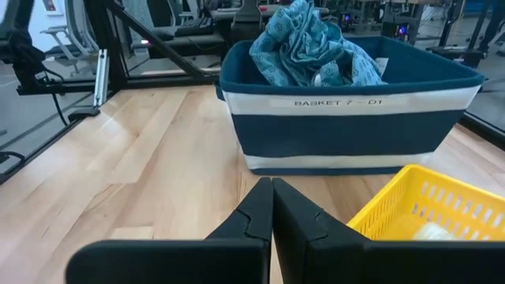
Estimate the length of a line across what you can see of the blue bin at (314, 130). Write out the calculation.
Actual size ≈ 25.4 cm
Edge pixels: (230, 110), (470, 101)
Apparent size = √((470 - 230)² + (110 - 101)²) = 240 px
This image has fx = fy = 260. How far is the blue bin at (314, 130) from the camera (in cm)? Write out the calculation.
Distance from the camera = focal length · actual size / apparent size = 260 · 25.4 / 240 = 27.5 cm
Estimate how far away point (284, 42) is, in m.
0.306
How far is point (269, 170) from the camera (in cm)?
34.7
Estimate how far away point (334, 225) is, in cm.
6.6
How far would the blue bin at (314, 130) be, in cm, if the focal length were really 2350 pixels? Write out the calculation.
Distance from the camera = focal length · actual size / apparent size = 2350 · 25.4 / 240 = 248.7 cm
